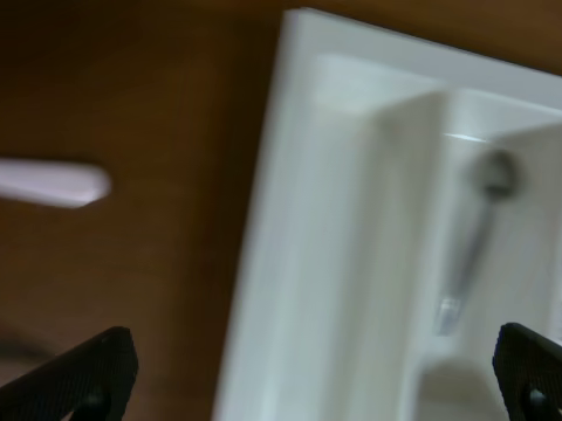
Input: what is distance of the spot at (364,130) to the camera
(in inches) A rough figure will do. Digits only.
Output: 10
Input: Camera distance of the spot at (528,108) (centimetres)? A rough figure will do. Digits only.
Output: 20
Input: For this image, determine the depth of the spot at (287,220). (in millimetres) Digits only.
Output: 190
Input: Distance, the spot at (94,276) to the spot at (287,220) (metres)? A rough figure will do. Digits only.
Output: 0.12
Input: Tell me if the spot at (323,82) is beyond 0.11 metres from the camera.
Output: yes
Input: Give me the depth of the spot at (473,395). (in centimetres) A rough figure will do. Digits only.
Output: 23
